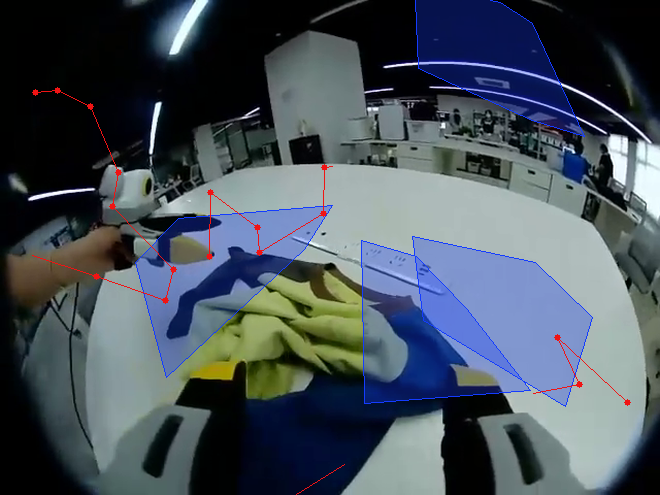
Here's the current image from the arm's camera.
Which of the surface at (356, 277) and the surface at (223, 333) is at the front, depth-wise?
the surface at (223, 333)
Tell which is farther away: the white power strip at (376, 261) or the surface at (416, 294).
the white power strip at (376, 261)
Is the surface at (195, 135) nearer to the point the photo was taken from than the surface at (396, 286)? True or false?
false
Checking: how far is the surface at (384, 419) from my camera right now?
13.5cm
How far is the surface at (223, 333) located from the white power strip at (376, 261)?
23.0cm
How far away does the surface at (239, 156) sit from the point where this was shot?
512.6cm
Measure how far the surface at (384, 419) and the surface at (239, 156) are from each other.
659.3cm
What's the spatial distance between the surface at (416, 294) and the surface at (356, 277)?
8.6cm
